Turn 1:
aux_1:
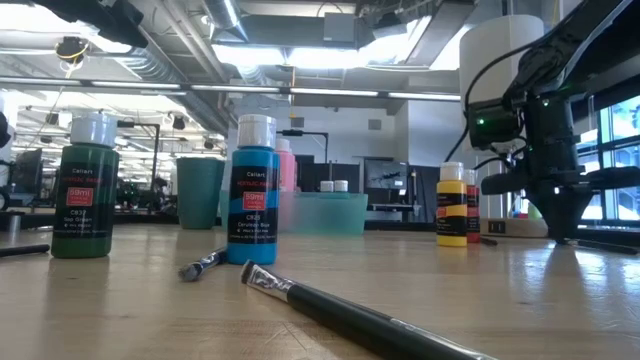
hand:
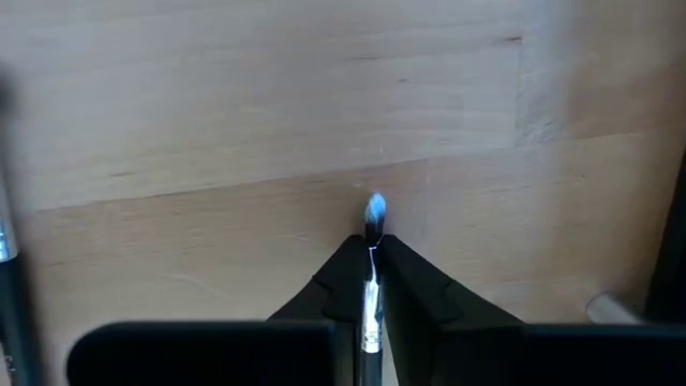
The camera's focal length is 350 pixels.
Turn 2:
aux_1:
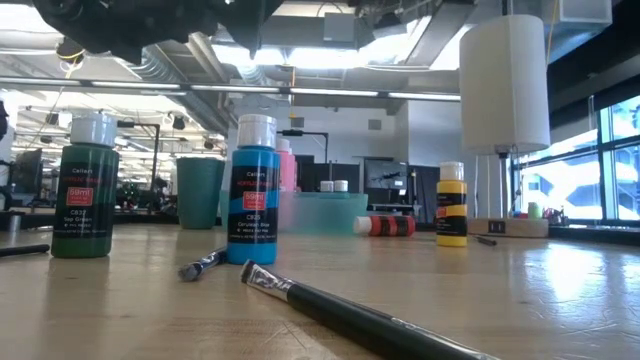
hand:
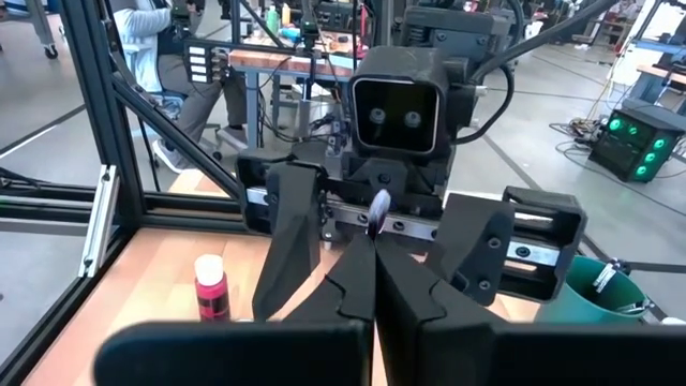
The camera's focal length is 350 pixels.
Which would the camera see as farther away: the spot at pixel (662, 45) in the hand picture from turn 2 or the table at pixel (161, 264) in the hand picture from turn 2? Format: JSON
{"result": "spot at pixel (662, 45) in the hand picture from turn 2"}
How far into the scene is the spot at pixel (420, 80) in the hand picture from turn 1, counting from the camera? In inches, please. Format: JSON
{"result_in": 3.5}
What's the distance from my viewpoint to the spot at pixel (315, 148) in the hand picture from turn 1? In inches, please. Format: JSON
{"result_in": 3.6}
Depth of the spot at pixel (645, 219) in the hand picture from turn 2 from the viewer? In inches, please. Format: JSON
{"result_in": 94.9}
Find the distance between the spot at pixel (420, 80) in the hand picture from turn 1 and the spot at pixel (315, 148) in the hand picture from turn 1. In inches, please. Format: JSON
{"result_in": 1.3}
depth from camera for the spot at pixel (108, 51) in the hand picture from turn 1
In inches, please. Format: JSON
{"result_in": 3.2}
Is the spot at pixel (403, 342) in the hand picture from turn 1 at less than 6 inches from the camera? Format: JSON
{"result": true}
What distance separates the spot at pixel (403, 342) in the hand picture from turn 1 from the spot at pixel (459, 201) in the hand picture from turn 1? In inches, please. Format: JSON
{"result_in": 1.6}
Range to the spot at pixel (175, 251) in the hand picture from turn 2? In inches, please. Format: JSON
{"result_in": 20.1}
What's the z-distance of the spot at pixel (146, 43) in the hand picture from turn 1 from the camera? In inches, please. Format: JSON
{"result_in": 3.2}
